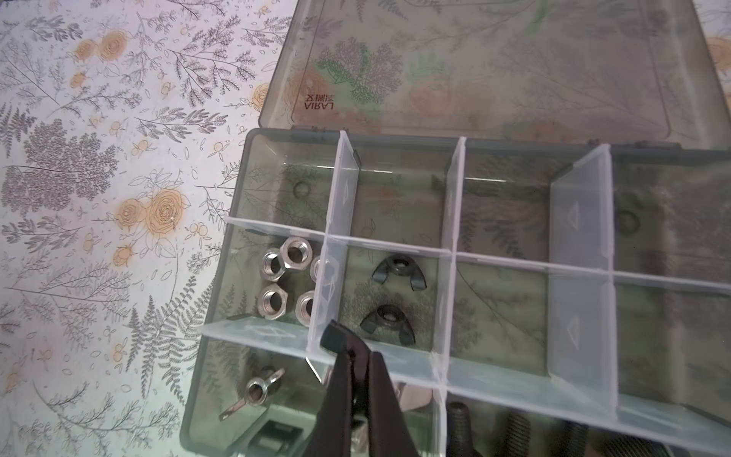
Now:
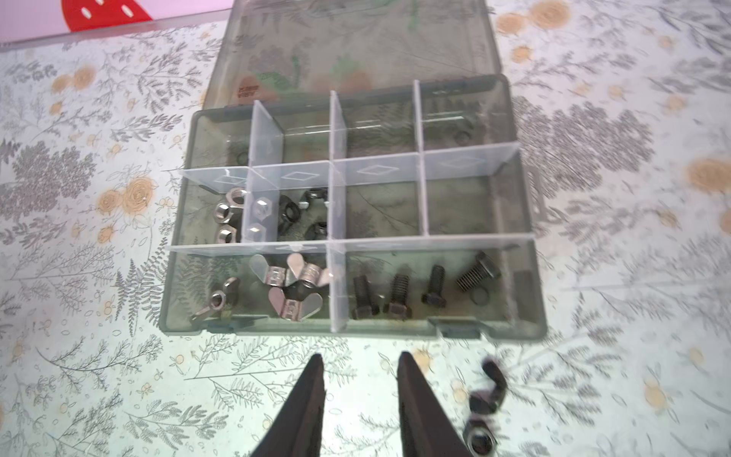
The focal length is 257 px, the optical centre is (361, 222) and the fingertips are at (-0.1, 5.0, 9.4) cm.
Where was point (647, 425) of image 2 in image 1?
out of view
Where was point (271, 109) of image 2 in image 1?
[355, 142]
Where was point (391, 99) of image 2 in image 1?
[528, 153]
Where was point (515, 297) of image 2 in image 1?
out of view
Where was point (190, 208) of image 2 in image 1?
[232, 252]
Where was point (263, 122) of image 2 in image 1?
[346, 162]
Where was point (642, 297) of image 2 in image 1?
out of view
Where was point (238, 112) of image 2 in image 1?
[308, 137]
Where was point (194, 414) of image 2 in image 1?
out of view
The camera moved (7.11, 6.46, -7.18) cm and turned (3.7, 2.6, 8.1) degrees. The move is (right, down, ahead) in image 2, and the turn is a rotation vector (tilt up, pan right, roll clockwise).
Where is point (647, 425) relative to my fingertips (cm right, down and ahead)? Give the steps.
In image 1: out of view, so can't triangulate
Estimated depth ≈ 18.7 cm
Right of the camera ≈ 20.9 cm
Down from the camera ≈ 13.9 cm
From the fingertips = (right, down, depth) - fingertips = (20.9, 13.9, 18.7) - (-0.1, 5.0, 9.4) = (21.0, 8.9, 9.3) cm
Between the fingers? no
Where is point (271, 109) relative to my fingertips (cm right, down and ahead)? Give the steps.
In image 1: (355, 142)
Lens distortion: small
Without the rotation = (355, 142) rotated by (-3.7, -2.6, -8.1) degrees = (334, 162)
Shift in x = 334 - 271 = 63 px
Pixels from centre = 334 - 361 = -27 px
Depth = (focal length * move right - pixels from centre * move ahead) / shift = (257 * 7.11 - (-27) * (-7.18)) / 63 = (1827.27 - 193.86) / 63 = 1633.41 / 63 = 25.9 cm
Right of the camera ≈ -9.1 cm
Down from the camera ≈ -10.7 cm
From the fingertips = (right, down, depth) - fingertips = (-9.1, -10.7, 25.9) - (-0.1, 5.0, 9.4) = (-9.0, -15.7, 16.5) cm
Between the fingers? no
